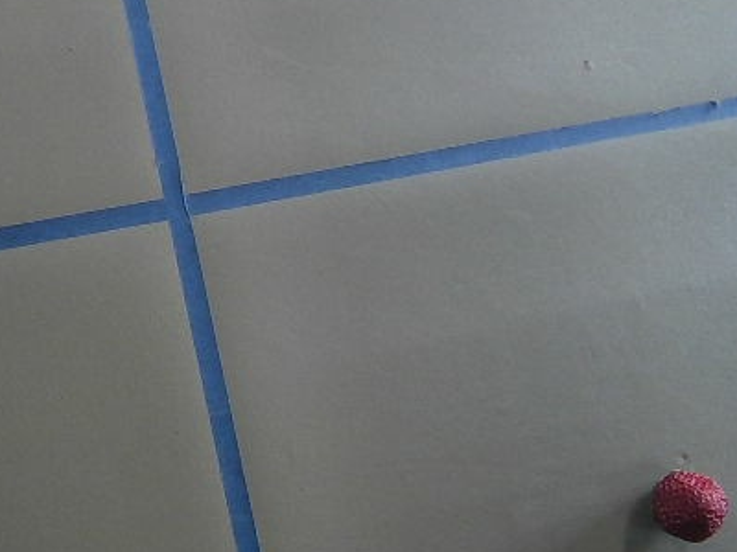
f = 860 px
What's the distance from my viewpoint to the surface at (238, 541)? In inches, please.
=> 14.1 inches
What's the distance to the surface at (524, 398) from the camera position? In inches, please.
=> 15.6 inches
What's the spatial distance between the surface at (457, 76) and the surface at (238, 541)? In inches, please.
=> 9.3 inches
Which one is more distant from the lens: the surface at (13, 523) or the surface at (592, 24)?
=> the surface at (592, 24)
Judge whether the surface at (457, 76) lies more than 40 inches away from the camera.
=> no
